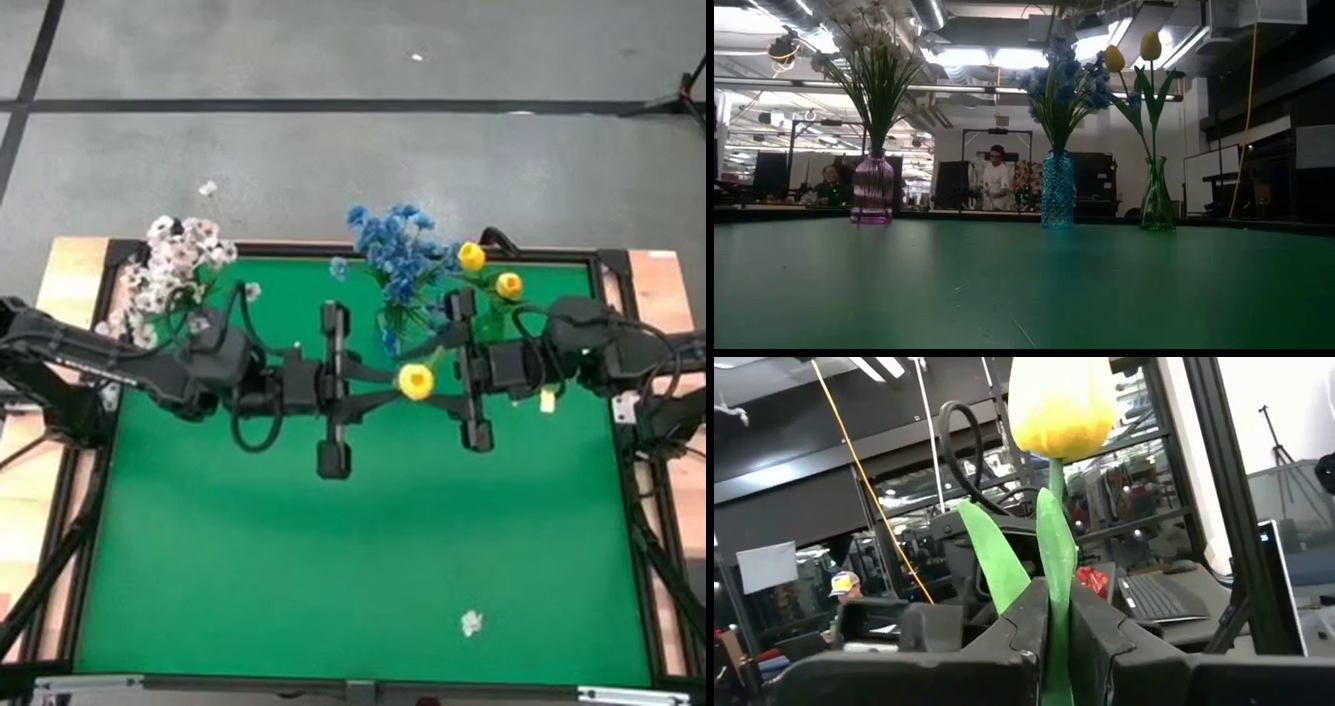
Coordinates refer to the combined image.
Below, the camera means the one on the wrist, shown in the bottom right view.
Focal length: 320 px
Depth estimate for the yellow tulip at (x=1060, y=400), please. No need to be exact.
=> approximately 0.1 meters
The surface at (x=741, y=444) — depth? No need to be exact.
=> approximately 2.9 meters
Measure the straight-line distance from the surface at (x=741, y=444) to the yellow tulip at (x=1060, y=400). No need to be exact.
=> approximately 4.0 meters
Can you tell how far the surface at (x=1089, y=483) is from the camera? No need to be exact.
=> approximately 3.4 meters
How far would I have to move to get from the surface at (x=763, y=473) to the surface at (x=1146, y=561) in a straight line? No need to be exact.
=> approximately 3.9 meters
which of the surface at (x=904, y=432) and the surface at (x=1146, y=561) does the camera see from farther away
=> the surface at (x=1146, y=561)
Depth of the surface at (x=779, y=627) from the viewer? No need to be exact.
=> approximately 3.1 meters
